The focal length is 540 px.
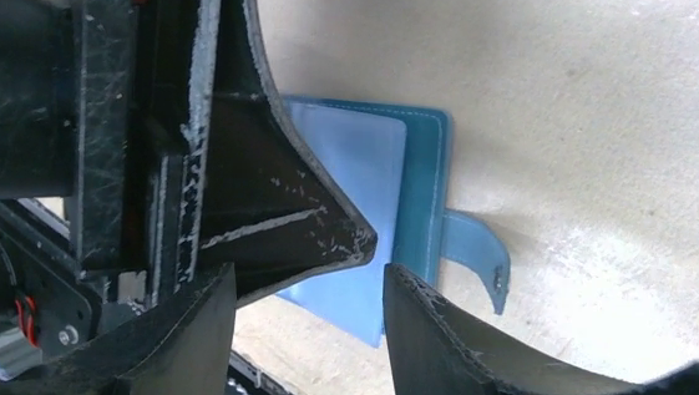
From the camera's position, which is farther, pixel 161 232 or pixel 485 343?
pixel 161 232

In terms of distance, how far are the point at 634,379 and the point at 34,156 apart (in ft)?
0.710

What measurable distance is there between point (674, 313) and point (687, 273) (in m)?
0.016

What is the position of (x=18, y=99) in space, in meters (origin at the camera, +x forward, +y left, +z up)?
(0.119, 0.077, 0.023)

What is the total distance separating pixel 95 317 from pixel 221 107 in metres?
0.266

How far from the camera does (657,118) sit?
0.188 meters

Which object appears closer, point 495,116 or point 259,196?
point 259,196

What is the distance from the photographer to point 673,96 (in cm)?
18.4

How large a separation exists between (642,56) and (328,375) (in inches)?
7.86

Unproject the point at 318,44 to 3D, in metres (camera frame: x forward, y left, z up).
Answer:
(0.239, 0.014, 0.068)

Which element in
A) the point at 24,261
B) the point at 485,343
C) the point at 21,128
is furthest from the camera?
the point at 24,261

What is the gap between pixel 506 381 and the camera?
0.234ft

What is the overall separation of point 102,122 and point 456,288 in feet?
0.536

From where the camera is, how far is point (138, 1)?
12.0 cm

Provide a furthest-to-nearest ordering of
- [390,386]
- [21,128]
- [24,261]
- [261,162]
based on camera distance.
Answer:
[24,261], [390,386], [261,162], [21,128]

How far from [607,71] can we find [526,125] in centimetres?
3.2

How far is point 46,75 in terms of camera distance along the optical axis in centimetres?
12.1

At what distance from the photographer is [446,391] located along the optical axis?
7.8cm

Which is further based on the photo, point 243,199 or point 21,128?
point 243,199

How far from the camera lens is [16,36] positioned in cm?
11.8

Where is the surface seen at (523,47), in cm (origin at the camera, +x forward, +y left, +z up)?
(20.2, -6.4, 5.5)

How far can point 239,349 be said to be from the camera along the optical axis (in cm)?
30.5

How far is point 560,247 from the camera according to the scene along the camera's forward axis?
21.2 cm
